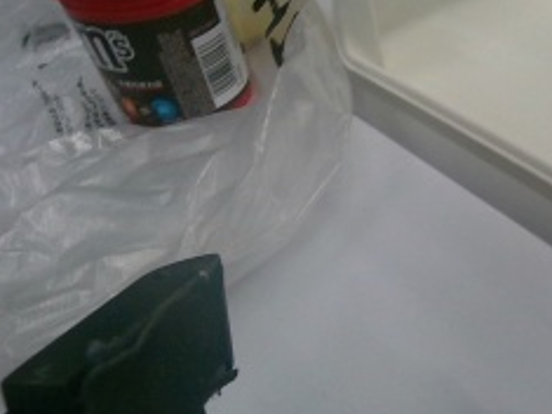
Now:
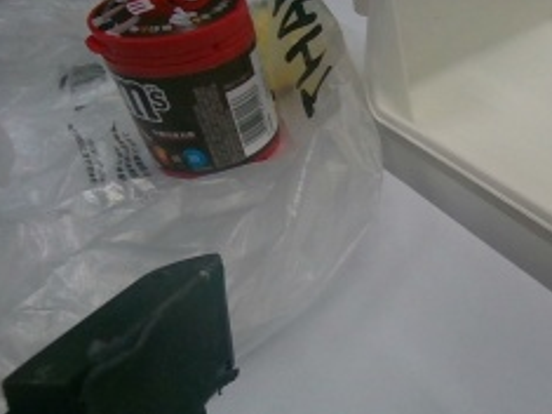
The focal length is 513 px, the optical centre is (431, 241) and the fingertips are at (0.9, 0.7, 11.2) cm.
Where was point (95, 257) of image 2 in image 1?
[63, 201]
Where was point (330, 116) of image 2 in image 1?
[296, 55]
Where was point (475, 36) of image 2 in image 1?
out of view
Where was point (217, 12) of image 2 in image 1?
out of view
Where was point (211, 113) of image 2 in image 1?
[178, 61]
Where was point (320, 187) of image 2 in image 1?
[288, 125]
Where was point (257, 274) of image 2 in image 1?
[226, 208]
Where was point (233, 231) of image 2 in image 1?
[202, 172]
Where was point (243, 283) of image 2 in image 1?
[213, 218]
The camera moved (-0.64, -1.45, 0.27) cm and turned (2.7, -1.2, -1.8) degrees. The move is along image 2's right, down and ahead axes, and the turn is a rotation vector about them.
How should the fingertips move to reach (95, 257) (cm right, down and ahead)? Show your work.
In image 1: (63, 201)
Lens distortion: small
Corrected for the turn = (63, 201) rotated by (-2.7, 1.2, 1.8) degrees = (81, 214)
Shift in y = 214 - 257 = -43 px
Pixels from centre = 214 - 241 = -27 px
Depth = (focal length * move down - pixels from centre * move ahead) / shift = (513 * (-1.45) - (-27) * 0.27) / (-43) = (-743.85 - (-7.29)) / (-43) = -736.56 / (-43) = 17.1 cm
Right of the camera = (x - centre x) * depth / focal length = (95 - 431) * 17.1 / 513 = -11.2 cm
Down from the camera = (y - centre y) * depth / focal length = (257 - 241) * 17.1 / 513 = 0.5 cm
Offset = (right, down, depth) - fingertips = (-11.2, 0.5, 17.1) - (0.9, 0.7, 11.2) = (-12.1, -0.2, 5.9) cm
Between the fingers? no
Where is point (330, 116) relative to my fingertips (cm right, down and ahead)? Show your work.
In image 1: (296, 55)
Lens distortion: small
Corrected for the turn = (296, 55) rotated by (-2.7, 1.2, 1.8) degrees = (315, 79)
Shift in y = 79 - 116 = -37 px
Pixels from centre = 79 - 241 = -162 px
Depth = (focal length * move down - pixels from centre * move ahead) / shift = (513 * (-1.45) - (-162) * 0.27) / (-37) = (-743.85 - (-43.74)) / (-37) = -700.11 / (-37) = 18.9 cm
Right of the camera = (x - centre x) * depth / focal length = (330 - 431) * 18.9 / 513 = -3.7 cm
Down from the camera = (y - centre y) * depth / focal length = (116 - 241) * 18.9 / 513 = -4.6 cm
Offset = (right, down, depth) - fingertips = (-3.7, -4.6, 18.9) - (0.9, 0.7, 11.2) = (-4.6, -5.3, 7.7) cm
Between the fingers? no
